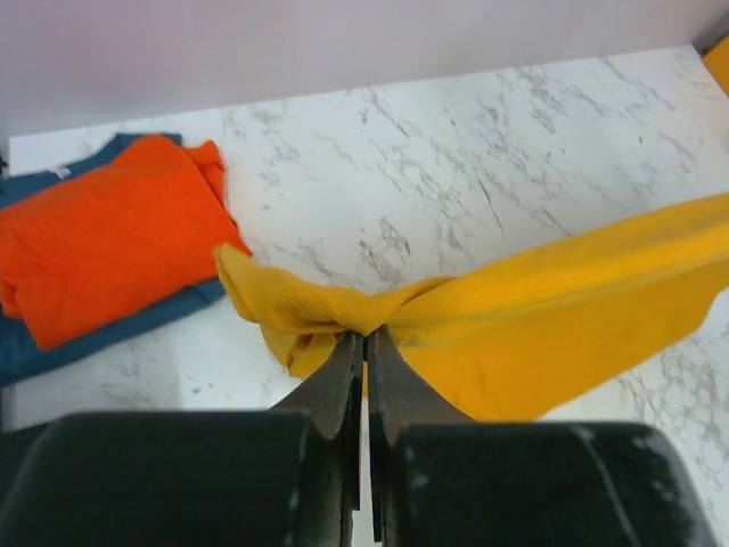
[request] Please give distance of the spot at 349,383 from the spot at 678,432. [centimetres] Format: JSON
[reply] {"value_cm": 59.2}
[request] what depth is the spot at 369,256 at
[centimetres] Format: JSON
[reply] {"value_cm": 55.8}
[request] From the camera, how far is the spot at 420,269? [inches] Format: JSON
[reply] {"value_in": 22.1}
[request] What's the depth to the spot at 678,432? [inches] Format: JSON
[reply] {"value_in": 20.6}
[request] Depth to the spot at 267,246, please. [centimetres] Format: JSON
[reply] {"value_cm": 54.5}
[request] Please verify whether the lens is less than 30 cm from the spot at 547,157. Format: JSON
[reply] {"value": false}
